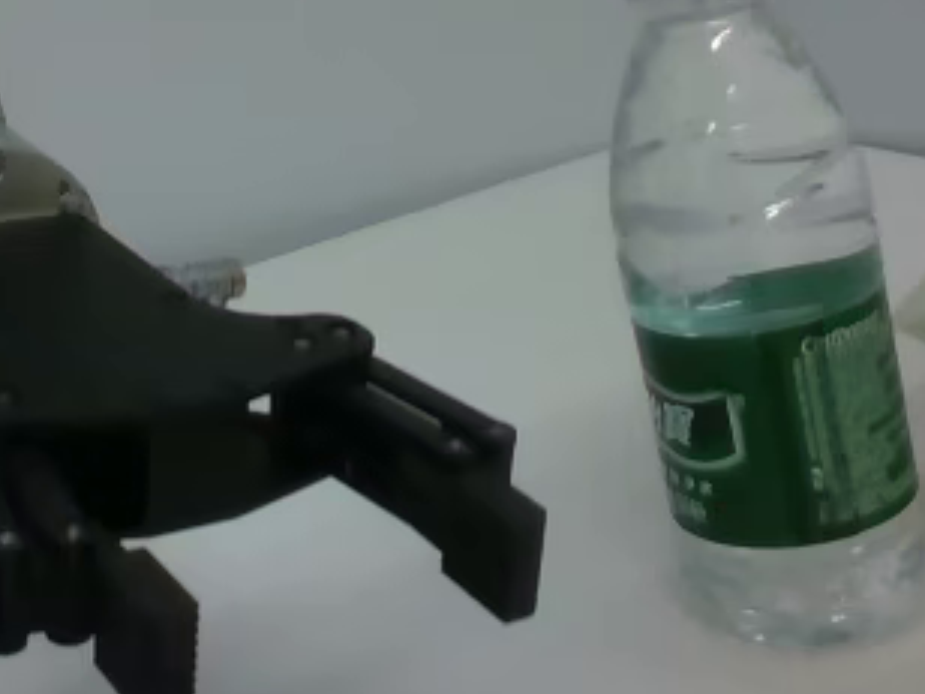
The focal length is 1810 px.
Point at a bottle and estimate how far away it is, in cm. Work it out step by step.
Location: (743, 202)
Opposite edges: (627, 291), (879, 250)
Apparent size = √((879 − 627)² + (291 − 250)²) = 255 px
Real size ≈ 5.8 cm
Depth = focal length × real size / apparent size = 1810 × 5.8 / 255 = 41.2 cm
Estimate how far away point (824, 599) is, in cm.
42.8
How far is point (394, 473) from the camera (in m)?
0.340
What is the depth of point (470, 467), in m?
0.325
